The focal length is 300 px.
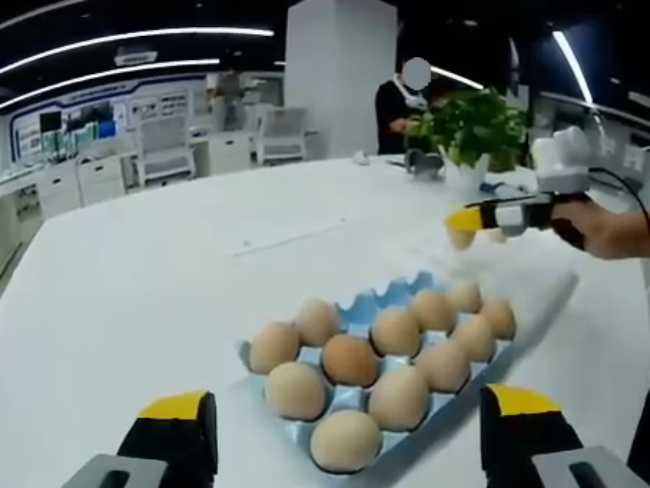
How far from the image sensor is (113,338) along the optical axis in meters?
0.272

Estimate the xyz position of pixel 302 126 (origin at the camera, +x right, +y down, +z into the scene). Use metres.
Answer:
(-0.234, -1.181, 2.909)

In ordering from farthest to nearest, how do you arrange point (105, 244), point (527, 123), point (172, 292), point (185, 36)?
point (185, 36) → point (527, 123) → point (105, 244) → point (172, 292)

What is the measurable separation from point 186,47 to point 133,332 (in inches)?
264.87

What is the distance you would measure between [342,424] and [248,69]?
267.54 inches

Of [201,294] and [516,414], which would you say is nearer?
[516,414]

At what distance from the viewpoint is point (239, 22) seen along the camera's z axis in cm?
406.6

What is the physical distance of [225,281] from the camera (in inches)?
15.41

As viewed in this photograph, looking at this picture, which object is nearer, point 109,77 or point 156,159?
point 156,159

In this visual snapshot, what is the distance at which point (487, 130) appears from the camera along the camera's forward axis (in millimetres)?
721

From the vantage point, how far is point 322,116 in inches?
127.82

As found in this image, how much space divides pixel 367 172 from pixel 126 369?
0.949m

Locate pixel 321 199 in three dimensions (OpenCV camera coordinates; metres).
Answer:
(-0.009, -0.106, 0.727)

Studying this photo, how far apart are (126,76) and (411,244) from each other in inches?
279.44

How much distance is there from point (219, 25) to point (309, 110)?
2681mm

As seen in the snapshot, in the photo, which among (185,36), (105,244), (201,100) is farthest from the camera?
(201,100)

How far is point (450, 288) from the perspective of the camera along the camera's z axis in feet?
0.994

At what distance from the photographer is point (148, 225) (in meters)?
0.576

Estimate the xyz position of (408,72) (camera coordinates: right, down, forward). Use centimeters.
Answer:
(46.4, -99.0, 150.1)

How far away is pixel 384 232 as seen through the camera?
0.547 metres

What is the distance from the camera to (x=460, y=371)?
191mm

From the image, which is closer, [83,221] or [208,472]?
[208,472]

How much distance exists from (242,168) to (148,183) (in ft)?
2.834
